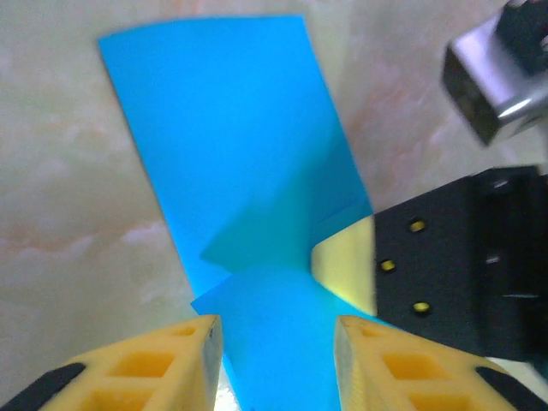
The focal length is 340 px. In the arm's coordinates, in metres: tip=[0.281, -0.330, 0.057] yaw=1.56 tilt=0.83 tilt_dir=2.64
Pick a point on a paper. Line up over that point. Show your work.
Paper: at (241, 145)
Spot straight below the gripper: (226, 298)
Gap right in the picture ≈ 0.003 m
Gap up in the picture ≈ 0.065 m
Picture right, in the arm's axes = (cos(yaw), sin(yaw)) = (cos(1.56), sin(1.56)) = (0.011, 1.000)
Picture up, in the arm's axes = (-sin(yaw), cos(yaw)) = (-1.000, 0.011)
Move = gap right × picture right + gap up × picture up = 0.003 × (0.011, 1.000) + 0.065 × (-1.000, 0.011) = (-0.065, 0.004) m
Goal = tip + move = (0.281, -0.330) + (-0.065, 0.004) = (0.216, -0.326) m
Distance to move = √((-0.065)² + 0.004²) = 0.065 m
Lined up before the move (within 0.02 m)? 0.065 ≥ 0.02, so no
